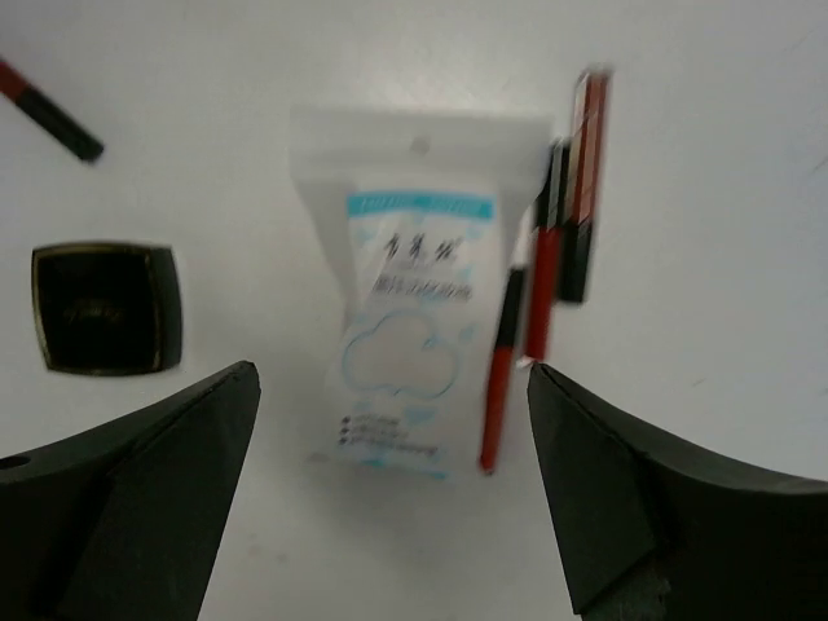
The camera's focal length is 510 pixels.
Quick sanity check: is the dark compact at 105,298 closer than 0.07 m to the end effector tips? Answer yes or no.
No

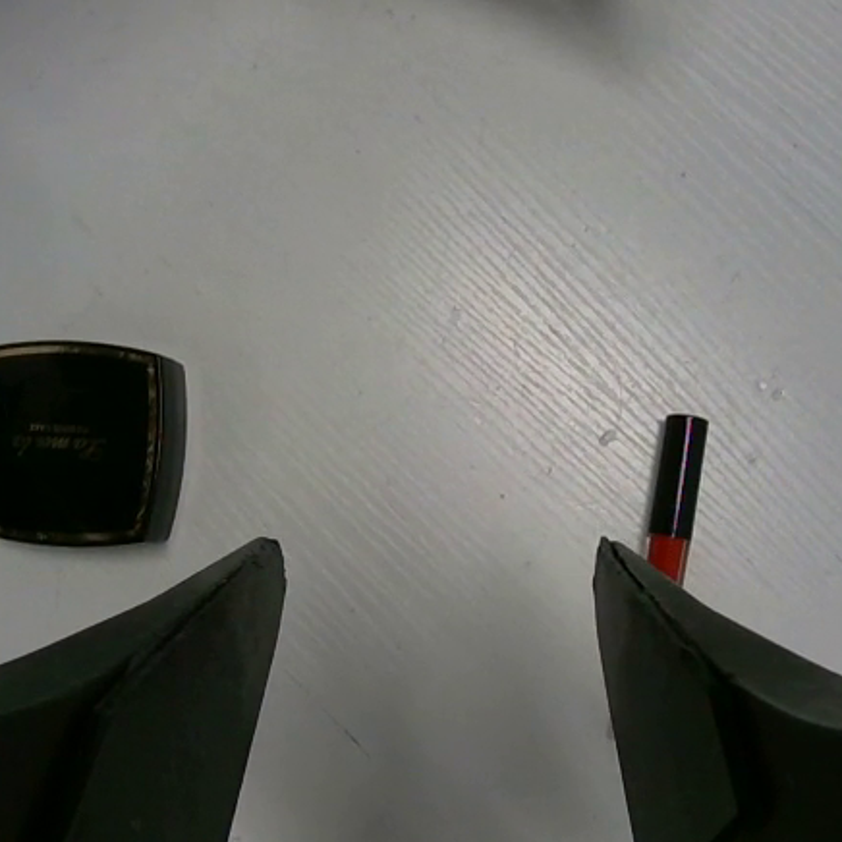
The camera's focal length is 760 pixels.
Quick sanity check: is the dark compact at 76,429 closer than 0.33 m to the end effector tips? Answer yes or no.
Yes

